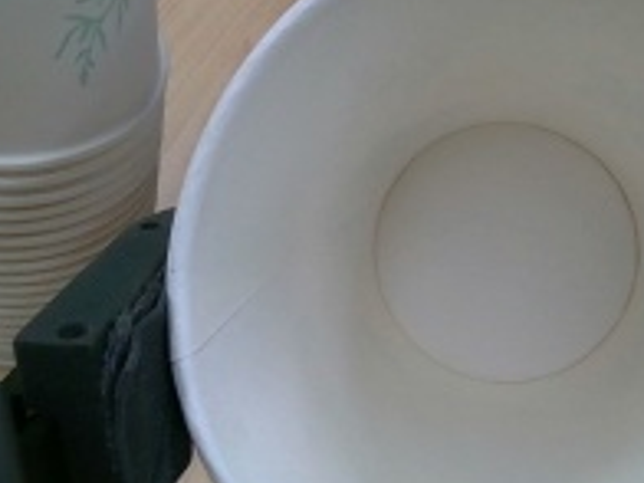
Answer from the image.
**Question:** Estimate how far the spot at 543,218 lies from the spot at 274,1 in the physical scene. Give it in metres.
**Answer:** 0.281 metres

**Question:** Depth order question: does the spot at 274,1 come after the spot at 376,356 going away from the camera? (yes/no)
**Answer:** yes

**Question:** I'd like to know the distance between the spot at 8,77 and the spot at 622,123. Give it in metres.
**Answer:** 0.110 metres

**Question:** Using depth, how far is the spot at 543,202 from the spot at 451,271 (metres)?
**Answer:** 0.020 metres

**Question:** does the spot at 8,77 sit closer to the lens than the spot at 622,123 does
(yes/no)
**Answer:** no

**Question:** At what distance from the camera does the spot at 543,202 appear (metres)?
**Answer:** 0.116 metres

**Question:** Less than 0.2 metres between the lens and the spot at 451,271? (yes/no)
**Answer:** yes

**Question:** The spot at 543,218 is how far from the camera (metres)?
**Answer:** 0.117 metres

